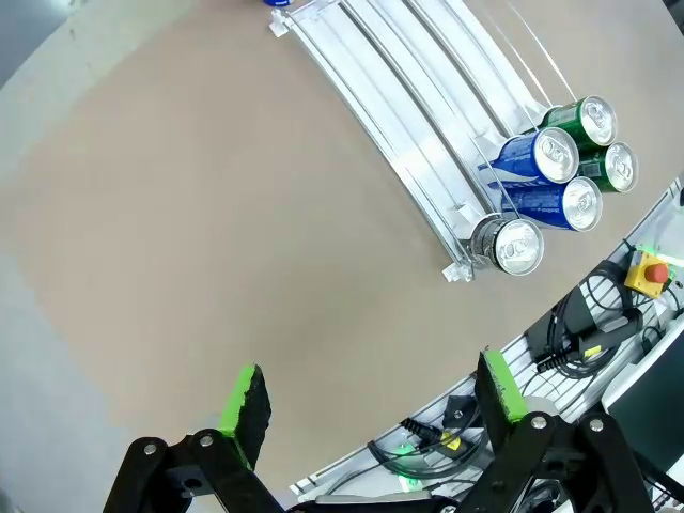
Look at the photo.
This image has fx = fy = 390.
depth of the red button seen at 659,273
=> approx. 20.9 inches
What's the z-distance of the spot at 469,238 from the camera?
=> approx. 15.3 inches
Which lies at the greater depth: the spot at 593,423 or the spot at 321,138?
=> the spot at 321,138
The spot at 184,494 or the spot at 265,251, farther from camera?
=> the spot at 265,251
